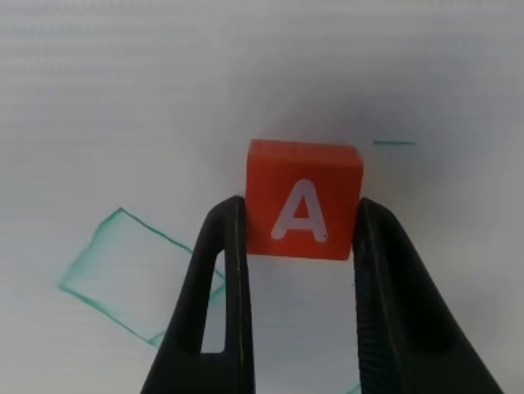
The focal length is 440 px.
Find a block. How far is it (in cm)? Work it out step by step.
Position in the image: (304, 176)
Endpoints: (299, 257), (306, 143)
Size in the image = √((306 − 299)² + (257 − 143)²) = 114 px
True size ≈ 3.2 cm
Depth = focal length × true size / size in the image = 440 × 3.2 / 114 = 12.4 cm
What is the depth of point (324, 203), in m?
0.118
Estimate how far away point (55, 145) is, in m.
0.126
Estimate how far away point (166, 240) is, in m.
0.139
